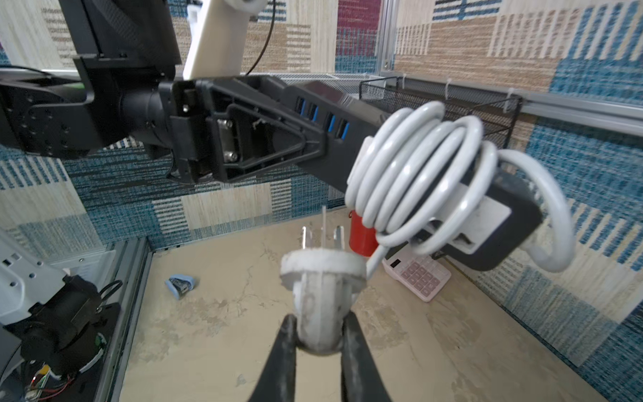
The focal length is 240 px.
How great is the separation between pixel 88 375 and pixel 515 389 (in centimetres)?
69.1

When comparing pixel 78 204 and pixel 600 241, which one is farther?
pixel 78 204

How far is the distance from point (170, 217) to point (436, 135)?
75.4 centimetres

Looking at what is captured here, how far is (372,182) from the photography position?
0.444 feet

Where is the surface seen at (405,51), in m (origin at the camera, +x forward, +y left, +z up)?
(0.654, -0.229, 0.384)

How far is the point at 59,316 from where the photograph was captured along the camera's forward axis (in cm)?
34.0

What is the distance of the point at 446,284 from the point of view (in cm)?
57.0

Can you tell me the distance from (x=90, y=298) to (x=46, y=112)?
0.305m

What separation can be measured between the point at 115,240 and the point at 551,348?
1.037m

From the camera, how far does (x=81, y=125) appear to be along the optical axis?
7.98 inches

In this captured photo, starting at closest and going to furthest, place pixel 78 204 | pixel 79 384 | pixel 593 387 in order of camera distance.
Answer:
pixel 79 384, pixel 593 387, pixel 78 204

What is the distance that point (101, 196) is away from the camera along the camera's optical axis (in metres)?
0.593

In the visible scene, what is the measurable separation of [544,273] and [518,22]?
16.81 inches

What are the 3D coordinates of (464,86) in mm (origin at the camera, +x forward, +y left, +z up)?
(493, -293, 219)

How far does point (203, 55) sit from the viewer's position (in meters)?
0.169

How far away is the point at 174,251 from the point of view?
640mm

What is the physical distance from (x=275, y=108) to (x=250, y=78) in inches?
1.86

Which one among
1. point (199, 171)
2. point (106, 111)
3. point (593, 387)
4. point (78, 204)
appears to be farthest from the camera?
point (78, 204)

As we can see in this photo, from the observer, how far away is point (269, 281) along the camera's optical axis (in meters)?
0.564

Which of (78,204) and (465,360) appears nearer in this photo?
(465,360)

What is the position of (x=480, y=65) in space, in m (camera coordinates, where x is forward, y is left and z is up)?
(0.488, -0.323, 0.256)

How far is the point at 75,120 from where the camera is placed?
0.657ft

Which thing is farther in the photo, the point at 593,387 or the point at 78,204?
the point at 78,204
